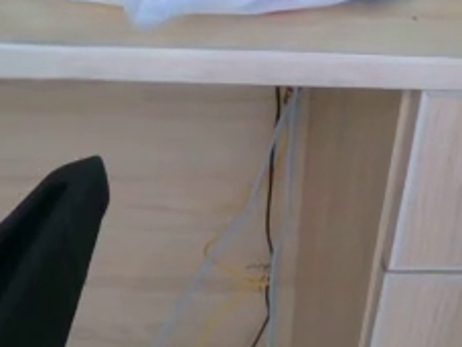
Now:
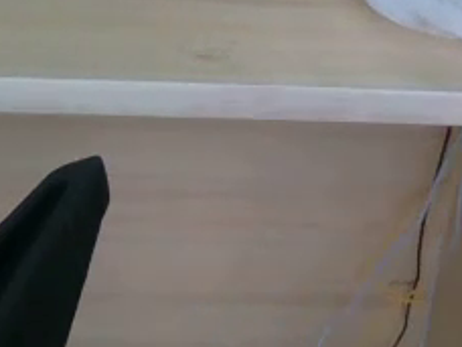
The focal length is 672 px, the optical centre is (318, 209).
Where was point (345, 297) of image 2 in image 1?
[203, 281]
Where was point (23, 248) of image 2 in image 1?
on the gripper
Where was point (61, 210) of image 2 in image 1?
on the gripper
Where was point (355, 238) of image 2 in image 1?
[203, 221]
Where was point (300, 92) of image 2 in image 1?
out of view
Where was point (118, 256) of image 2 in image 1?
out of view
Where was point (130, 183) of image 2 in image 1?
out of view
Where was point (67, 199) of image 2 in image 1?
on the gripper
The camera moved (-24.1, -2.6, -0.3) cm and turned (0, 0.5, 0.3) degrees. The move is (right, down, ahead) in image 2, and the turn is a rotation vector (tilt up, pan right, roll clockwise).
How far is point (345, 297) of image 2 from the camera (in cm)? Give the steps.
In image 1: (203, 281)
Lens distortion: small
Corrected for the turn = (203, 281) rotated by (0, -0.5, -0.3) degrees = (197, 282)
Parallax in x = 197 - 345 = -148 px
Pixels from centre = 197 - 318 = -121 px
Depth = (focal length * move right - pixels from centre * move ahead) / parallax = (672 * (-24.1) - (-121) * (-0.3)) / (-148) = (-16195.2 - 36.3) / (-148) = -16231.5 / (-148) = 109.7 cm
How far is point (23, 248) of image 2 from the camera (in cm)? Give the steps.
In image 1: it moves with the camera, so can't triangulate
Depth ~ 10.3 cm
